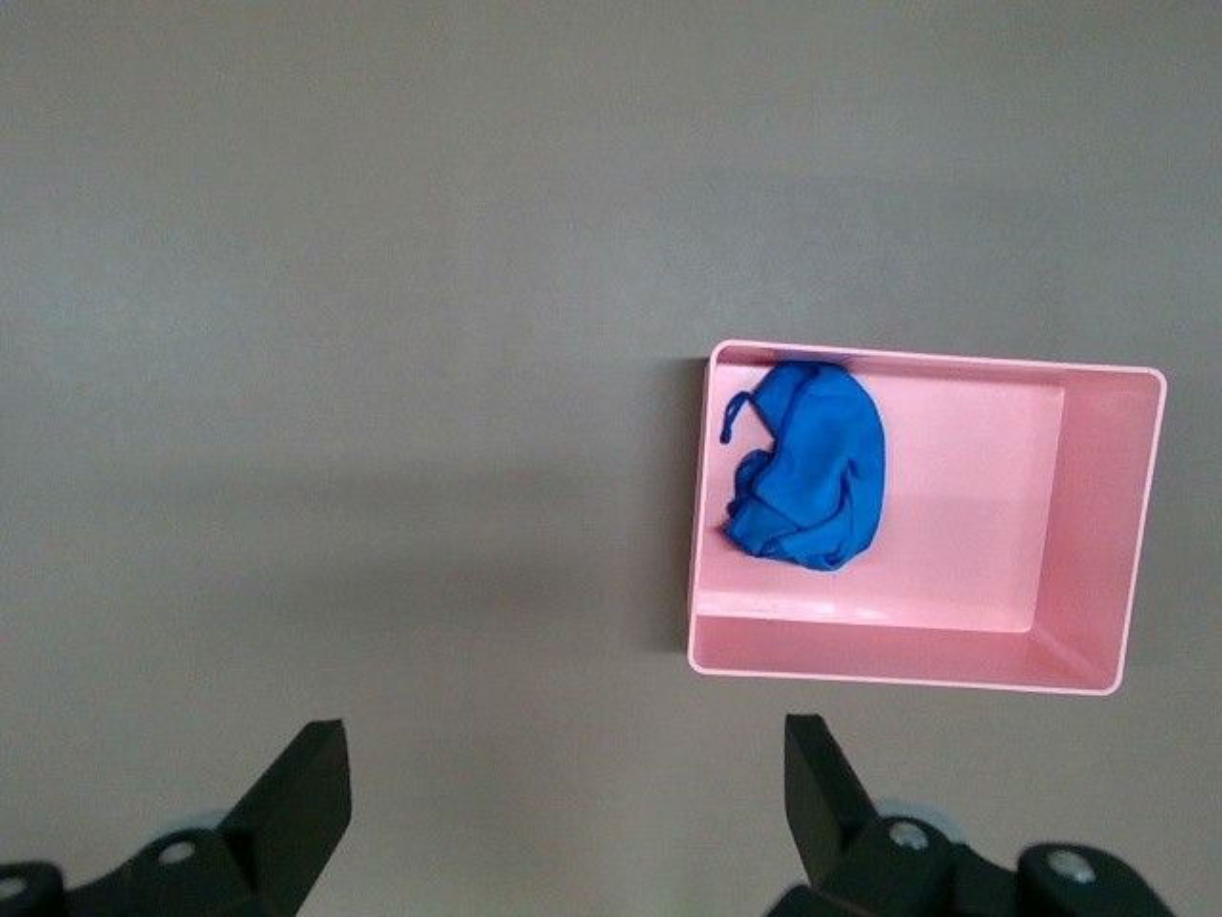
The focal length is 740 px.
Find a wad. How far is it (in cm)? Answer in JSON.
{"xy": [812, 469], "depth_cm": 58.9}
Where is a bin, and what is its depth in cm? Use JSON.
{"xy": [1108, 516], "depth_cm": 56.0}
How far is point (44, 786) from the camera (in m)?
0.668
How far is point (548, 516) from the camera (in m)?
0.633
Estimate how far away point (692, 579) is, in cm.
57.9
